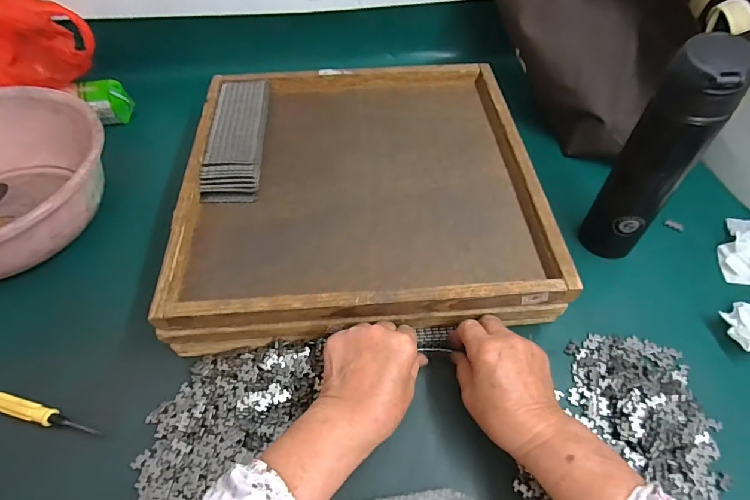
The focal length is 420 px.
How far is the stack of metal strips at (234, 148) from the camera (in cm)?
53.9
